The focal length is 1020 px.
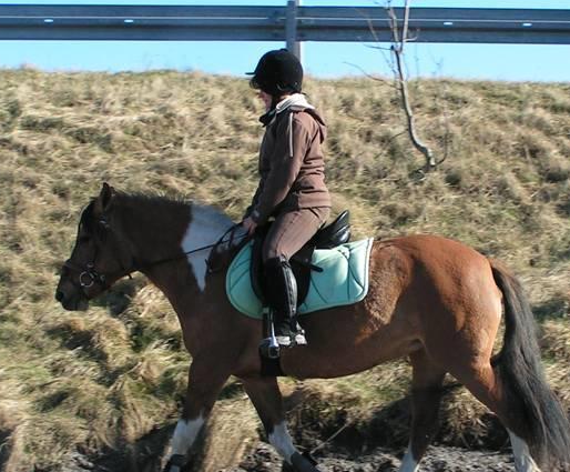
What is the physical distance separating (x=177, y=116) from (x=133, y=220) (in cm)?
519

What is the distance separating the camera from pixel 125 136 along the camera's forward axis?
12373 millimetres

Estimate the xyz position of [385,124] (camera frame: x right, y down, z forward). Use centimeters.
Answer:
(125, -138, 1270)

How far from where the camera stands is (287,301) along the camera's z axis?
22.6ft

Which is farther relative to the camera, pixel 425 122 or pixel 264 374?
pixel 425 122

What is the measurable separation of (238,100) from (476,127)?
121 inches

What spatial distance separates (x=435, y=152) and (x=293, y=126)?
213 inches

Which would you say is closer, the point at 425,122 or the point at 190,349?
the point at 190,349

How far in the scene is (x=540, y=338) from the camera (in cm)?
902

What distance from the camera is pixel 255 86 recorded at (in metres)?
7.36

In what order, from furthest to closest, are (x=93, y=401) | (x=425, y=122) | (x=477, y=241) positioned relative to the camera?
1. (x=425, y=122)
2. (x=477, y=241)
3. (x=93, y=401)

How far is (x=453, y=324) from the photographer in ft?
23.2

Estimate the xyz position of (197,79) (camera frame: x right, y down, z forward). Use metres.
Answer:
(-1.18, -2.12, 13.91)

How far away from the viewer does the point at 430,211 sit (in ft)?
36.3

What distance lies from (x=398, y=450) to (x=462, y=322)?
1.77 m

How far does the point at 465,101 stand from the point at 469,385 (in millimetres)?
6914

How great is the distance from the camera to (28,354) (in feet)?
30.5

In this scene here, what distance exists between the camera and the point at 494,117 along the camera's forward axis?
12.9 meters

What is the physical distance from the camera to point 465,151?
39.8 feet

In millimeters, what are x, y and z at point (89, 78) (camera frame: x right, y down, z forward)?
(-2669, -2146, 14019)

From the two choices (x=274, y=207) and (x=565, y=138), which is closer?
(x=274, y=207)

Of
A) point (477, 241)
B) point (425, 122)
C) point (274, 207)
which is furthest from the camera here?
point (425, 122)

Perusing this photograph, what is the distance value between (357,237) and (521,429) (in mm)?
3791
